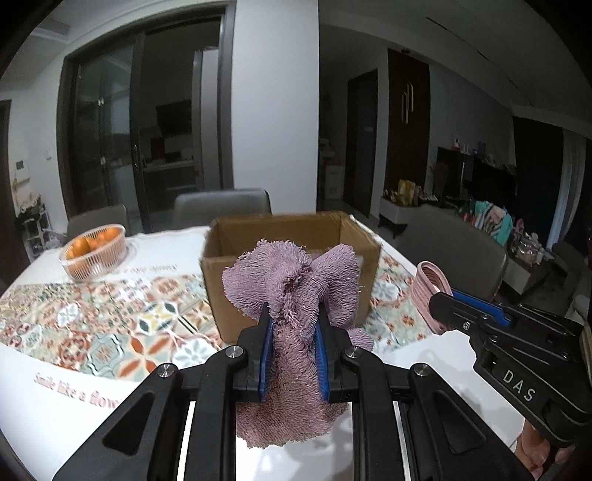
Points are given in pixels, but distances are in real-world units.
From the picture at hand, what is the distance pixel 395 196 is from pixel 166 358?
259.3 centimetres

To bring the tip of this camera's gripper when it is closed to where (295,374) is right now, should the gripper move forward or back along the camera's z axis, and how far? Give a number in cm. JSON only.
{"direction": "back", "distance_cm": 3.3}

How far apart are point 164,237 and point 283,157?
103.3cm

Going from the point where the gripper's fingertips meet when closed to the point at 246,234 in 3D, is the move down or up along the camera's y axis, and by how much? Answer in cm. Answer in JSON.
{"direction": "up", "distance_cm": 6.5}

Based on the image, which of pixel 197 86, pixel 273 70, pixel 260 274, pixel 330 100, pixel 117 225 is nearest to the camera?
pixel 260 274

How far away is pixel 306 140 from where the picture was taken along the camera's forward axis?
1409 millimetres

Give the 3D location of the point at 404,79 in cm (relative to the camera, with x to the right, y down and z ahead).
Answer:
(129.3, -201.1, 184.7)

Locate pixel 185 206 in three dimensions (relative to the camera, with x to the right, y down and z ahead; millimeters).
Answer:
(-389, -163, 745)

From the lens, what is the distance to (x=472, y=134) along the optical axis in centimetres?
225.7

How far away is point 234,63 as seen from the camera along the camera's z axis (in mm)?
1057

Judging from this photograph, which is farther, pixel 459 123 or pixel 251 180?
pixel 459 123

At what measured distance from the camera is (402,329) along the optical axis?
34.1 centimetres

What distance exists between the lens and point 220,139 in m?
1.318

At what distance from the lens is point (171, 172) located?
9.480 feet

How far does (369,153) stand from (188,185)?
8.494ft

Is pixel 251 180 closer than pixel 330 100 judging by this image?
Yes

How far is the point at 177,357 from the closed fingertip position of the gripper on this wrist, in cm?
26.6

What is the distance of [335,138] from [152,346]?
12.678ft

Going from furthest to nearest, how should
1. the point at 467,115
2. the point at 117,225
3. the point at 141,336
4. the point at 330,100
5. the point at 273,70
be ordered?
1. the point at 330,100
2. the point at 467,115
3. the point at 273,70
4. the point at 117,225
5. the point at 141,336

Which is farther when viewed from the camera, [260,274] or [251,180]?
[251,180]

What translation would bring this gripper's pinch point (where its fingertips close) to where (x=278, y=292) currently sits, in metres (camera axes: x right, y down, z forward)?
(-0.007, -0.015, -0.021)

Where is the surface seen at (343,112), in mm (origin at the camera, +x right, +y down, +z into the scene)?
(820, -2271, 3156)

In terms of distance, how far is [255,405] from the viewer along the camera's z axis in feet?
0.302

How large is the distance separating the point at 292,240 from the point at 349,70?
357.1 cm

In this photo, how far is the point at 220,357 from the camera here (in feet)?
0.239

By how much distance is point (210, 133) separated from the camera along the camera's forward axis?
1369 millimetres

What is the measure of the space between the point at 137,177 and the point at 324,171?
9.221ft
